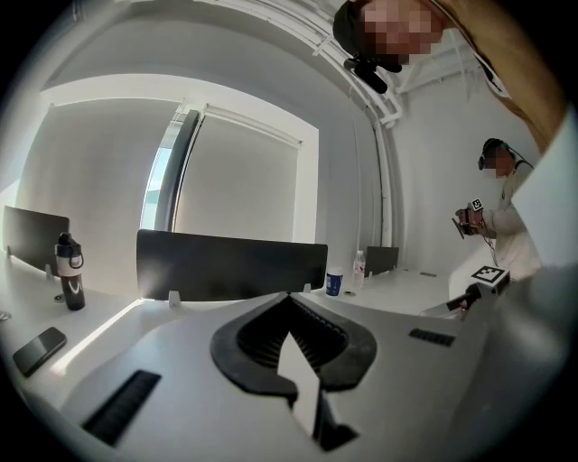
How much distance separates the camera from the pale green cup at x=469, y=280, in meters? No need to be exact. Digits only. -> can't see any pale green cup
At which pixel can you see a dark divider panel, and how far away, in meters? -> x=229, y=263, 0.45 m
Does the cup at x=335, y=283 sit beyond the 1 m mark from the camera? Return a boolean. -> false
